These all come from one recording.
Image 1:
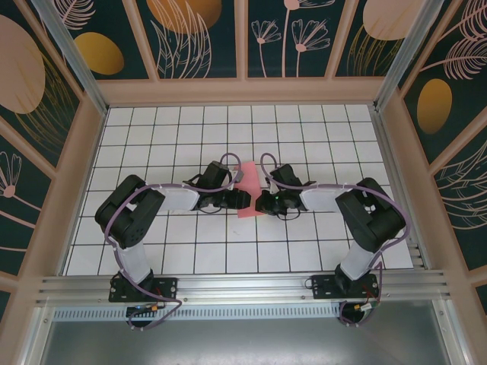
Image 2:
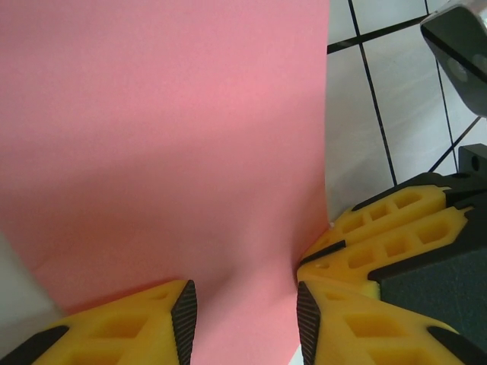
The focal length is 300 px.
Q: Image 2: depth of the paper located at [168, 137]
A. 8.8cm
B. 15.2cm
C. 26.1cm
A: A.
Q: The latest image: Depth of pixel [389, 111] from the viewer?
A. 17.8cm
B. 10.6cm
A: A.
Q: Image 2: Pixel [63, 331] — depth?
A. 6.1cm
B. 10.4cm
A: A.
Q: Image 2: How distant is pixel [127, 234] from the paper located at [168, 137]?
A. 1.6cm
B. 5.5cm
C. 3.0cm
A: C.
